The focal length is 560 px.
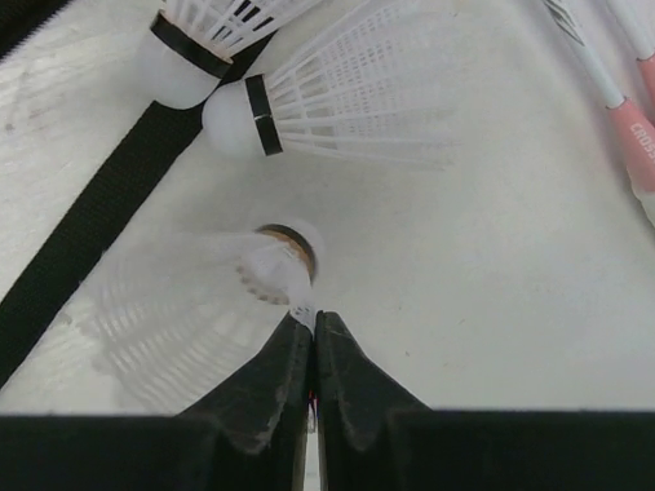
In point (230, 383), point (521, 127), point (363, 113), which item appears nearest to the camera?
point (230, 383)

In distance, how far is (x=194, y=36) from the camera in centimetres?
16.3

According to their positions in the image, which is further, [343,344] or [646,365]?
[646,365]

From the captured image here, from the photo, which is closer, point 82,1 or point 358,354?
point 358,354

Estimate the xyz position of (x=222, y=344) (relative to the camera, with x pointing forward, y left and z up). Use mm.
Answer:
(216, 40, -38)

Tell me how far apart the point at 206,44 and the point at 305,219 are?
76 mm

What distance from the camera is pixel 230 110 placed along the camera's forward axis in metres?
0.177

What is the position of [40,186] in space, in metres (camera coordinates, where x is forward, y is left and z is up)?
(0.183, 0.094, 0.019)

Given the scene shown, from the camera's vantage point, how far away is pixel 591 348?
0.283m

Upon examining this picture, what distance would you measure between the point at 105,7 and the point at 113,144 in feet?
0.141

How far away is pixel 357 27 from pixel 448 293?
0.408ft

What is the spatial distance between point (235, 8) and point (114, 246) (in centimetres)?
9.0

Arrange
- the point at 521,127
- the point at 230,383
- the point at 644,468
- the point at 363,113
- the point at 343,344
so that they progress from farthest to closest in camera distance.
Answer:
the point at 521,127
the point at 363,113
the point at 343,344
the point at 230,383
the point at 644,468

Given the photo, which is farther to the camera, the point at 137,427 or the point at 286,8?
the point at 286,8

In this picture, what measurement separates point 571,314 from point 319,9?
7.26 inches

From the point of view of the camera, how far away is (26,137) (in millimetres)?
178

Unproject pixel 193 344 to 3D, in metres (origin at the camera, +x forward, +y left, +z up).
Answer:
(0.213, 0.051, -0.038)

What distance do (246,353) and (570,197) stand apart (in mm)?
160

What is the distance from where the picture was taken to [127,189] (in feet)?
0.625

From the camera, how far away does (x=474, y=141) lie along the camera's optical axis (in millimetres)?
232

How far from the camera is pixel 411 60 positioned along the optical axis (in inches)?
6.37

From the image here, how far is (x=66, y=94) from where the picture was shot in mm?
179

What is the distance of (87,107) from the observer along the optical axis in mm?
182
